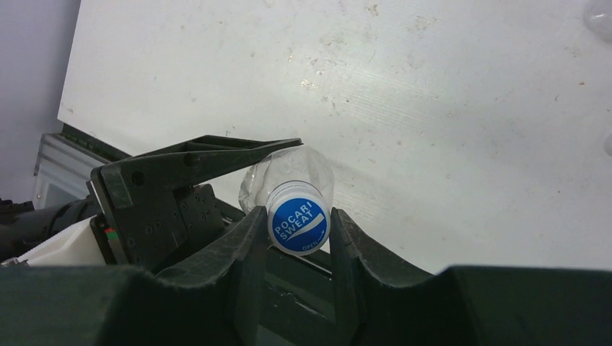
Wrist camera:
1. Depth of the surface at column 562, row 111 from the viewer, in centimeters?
Somewhere near 37.9cm.
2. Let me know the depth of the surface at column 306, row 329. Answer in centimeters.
50.1cm, roughly.
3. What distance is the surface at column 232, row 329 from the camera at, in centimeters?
The depth is 7.6cm.
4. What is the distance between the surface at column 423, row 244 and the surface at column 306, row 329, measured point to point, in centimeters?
Around 23.0cm, point to point.
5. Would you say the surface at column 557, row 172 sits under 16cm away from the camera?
no
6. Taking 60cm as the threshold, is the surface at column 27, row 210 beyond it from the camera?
no
